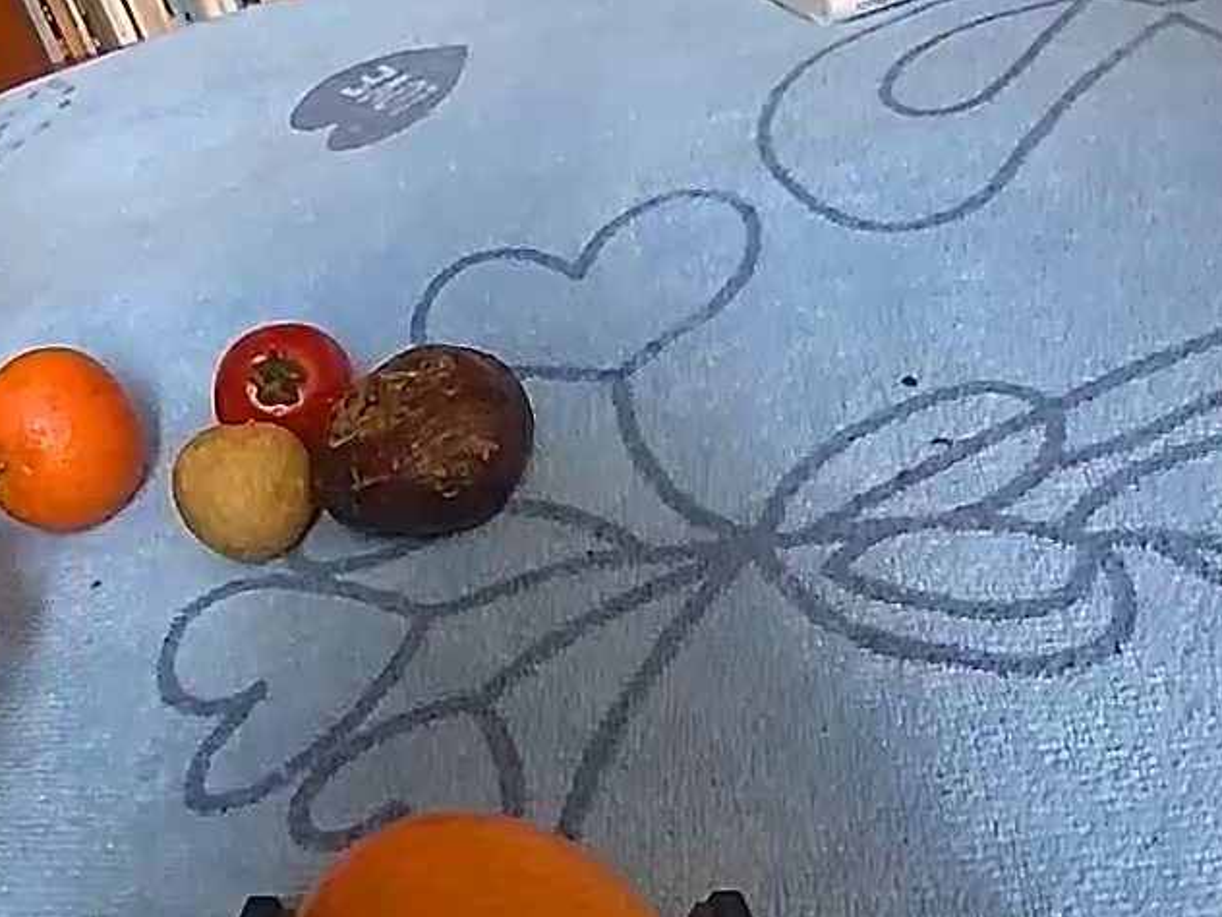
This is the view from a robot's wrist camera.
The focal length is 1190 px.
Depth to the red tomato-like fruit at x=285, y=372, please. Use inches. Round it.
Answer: 9 inches
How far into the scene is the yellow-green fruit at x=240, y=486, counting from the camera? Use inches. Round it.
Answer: 8 inches
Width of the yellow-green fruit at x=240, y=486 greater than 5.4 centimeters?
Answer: no
